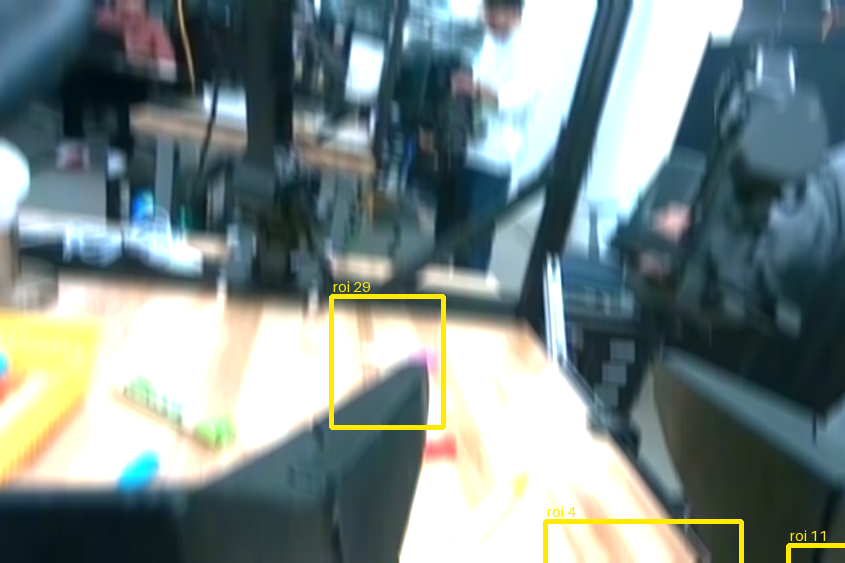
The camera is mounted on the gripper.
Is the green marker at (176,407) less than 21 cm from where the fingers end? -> no
